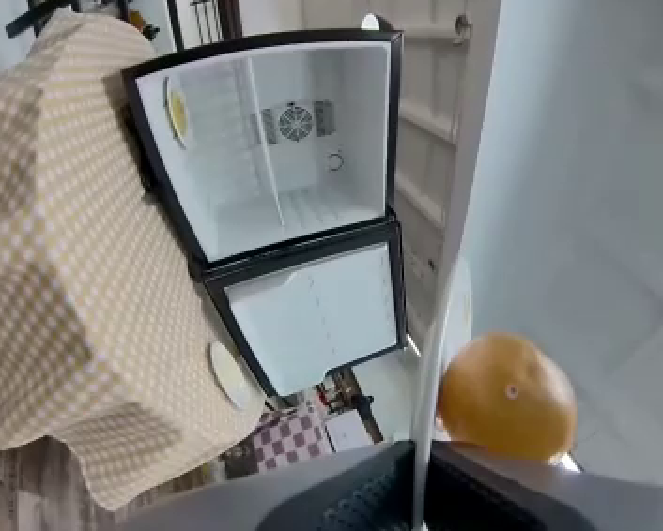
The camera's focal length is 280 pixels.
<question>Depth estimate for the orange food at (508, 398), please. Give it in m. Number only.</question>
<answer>0.09</answer>
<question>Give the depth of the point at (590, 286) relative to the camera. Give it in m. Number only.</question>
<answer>2.12</answer>
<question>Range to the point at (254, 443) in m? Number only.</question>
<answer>1.52</answer>
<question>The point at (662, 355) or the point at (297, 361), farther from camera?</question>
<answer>point at (662, 355)</answer>
